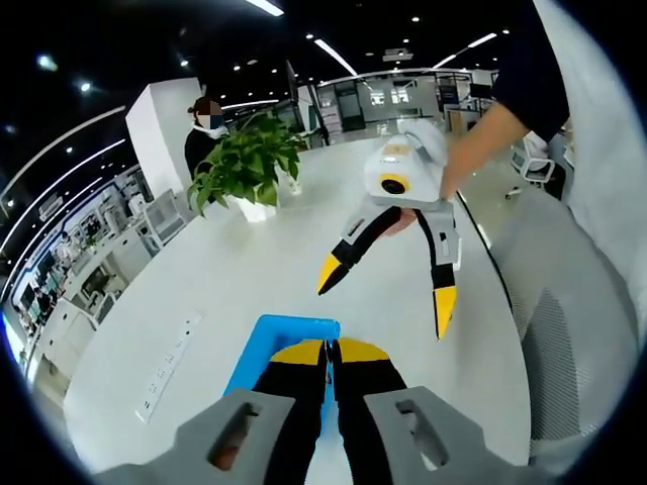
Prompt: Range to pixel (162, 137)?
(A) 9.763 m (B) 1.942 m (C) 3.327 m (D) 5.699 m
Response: (B) 1.942 m

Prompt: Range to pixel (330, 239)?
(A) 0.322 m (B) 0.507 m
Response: (B) 0.507 m

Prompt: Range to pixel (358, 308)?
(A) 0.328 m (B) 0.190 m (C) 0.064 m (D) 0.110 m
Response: (A) 0.328 m

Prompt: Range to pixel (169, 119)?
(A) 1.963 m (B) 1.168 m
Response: (A) 1.963 m

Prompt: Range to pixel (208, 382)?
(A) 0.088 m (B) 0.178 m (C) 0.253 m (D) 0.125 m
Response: (C) 0.253 m

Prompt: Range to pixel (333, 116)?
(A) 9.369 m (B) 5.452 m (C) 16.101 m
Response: (B) 5.452 m

